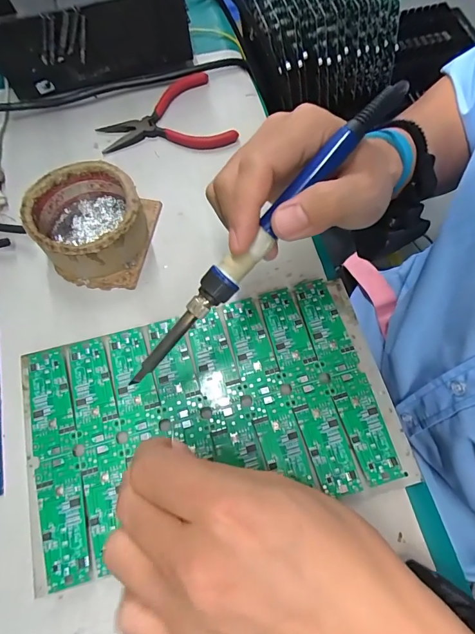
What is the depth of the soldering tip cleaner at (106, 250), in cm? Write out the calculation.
Edges: (20, 214), (160, 214)
Physical span ≈ 11.1 cm
Span in the image = 160 − 20 = 140 px
Focal length ≈ 380 px
Depth = focal length × physical span / span in the image = 380 × 11.1 / 140 = 30.1 cm
